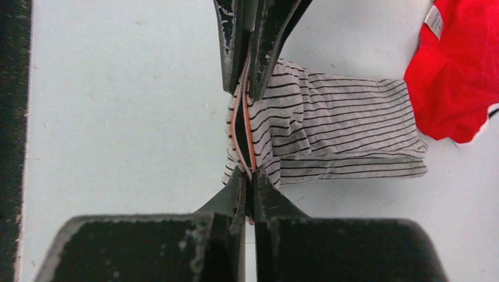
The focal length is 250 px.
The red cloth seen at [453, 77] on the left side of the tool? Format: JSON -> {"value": false}
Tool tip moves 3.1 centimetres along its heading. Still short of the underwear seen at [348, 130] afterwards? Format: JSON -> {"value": true}
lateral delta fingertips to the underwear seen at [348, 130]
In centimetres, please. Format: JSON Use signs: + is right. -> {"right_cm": 8.7}
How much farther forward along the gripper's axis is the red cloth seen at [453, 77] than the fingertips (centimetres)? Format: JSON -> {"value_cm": 16.9}
